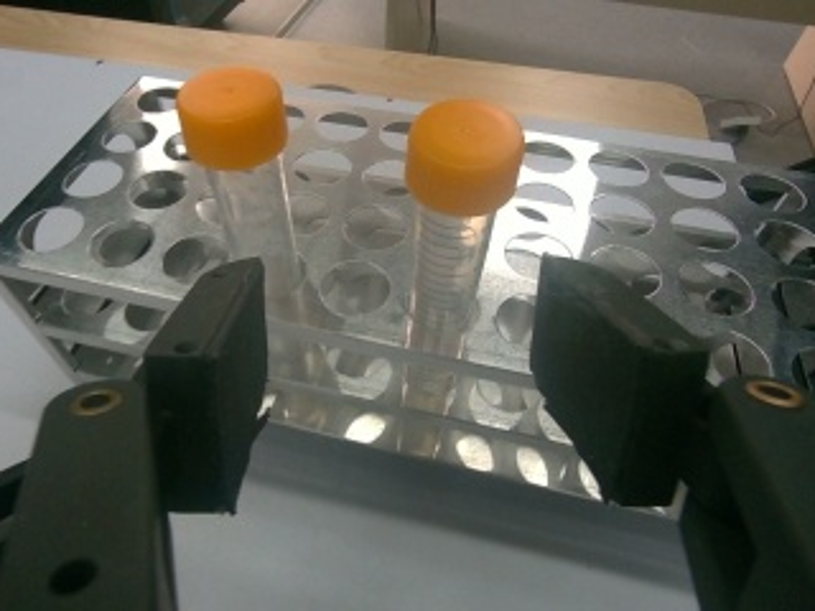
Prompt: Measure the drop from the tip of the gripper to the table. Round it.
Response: Around 4 in

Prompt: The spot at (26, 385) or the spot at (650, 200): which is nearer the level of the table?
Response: The spot at (26, 385)

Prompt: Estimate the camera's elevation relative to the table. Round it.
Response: Around 7 in

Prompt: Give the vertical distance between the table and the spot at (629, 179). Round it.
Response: Around 3 in

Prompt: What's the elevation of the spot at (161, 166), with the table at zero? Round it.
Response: Around 3 in

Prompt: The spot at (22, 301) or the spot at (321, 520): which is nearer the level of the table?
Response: The spot at (321, 520)

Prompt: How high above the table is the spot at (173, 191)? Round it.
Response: Around 3 in

